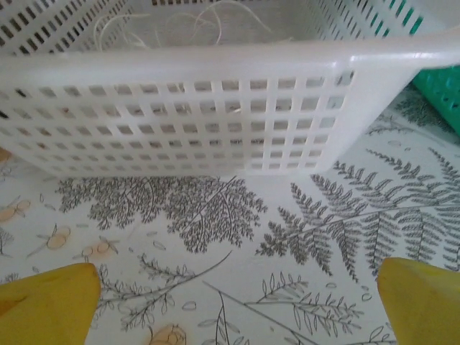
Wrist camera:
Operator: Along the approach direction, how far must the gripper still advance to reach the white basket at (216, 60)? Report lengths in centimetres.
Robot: 2.1
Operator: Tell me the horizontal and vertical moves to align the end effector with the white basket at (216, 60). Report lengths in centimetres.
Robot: left: 0.7, then up: 6.6
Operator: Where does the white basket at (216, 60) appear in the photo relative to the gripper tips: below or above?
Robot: above
